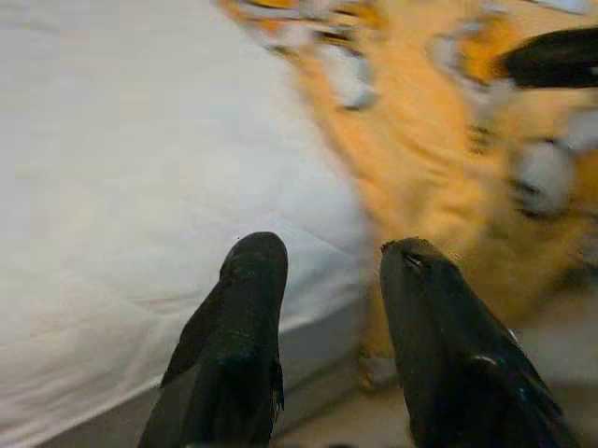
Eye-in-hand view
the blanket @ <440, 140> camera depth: 17.4 inches
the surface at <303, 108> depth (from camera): 18.3 inches
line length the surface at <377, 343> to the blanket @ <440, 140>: 12.2 inches
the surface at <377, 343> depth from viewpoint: 22.5 inches
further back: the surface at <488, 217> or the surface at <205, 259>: The surface at <488, 217>
